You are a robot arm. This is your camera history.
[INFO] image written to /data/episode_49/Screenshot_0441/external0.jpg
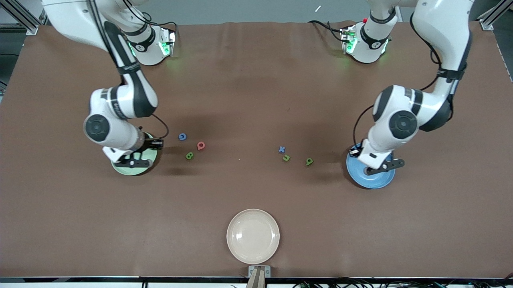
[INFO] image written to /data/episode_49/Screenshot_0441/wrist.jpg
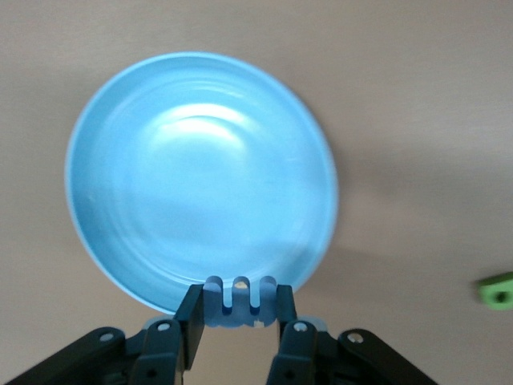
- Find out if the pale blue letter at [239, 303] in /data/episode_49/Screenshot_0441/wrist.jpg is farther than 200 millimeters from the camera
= No.
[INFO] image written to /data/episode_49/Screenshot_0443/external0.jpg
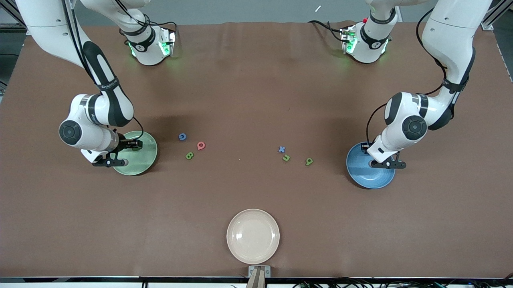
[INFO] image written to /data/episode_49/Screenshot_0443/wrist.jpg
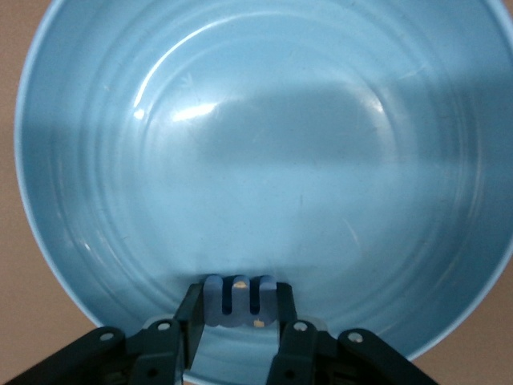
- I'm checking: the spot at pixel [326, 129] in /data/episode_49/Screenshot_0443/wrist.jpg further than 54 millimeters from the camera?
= Yes.
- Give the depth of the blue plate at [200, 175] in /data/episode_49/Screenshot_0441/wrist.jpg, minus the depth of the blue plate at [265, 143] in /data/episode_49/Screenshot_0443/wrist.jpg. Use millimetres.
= 106
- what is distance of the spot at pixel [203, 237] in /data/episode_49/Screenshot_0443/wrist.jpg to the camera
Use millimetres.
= 148
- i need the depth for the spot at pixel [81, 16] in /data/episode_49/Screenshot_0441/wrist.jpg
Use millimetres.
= 227
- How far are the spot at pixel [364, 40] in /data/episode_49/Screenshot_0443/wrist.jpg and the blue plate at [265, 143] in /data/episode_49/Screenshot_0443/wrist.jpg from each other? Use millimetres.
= 56
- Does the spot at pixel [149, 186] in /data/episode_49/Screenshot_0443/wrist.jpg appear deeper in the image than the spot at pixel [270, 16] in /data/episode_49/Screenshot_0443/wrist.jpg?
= Yes.
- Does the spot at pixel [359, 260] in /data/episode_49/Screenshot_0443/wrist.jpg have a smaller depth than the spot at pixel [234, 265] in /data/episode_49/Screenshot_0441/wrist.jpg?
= Yes.
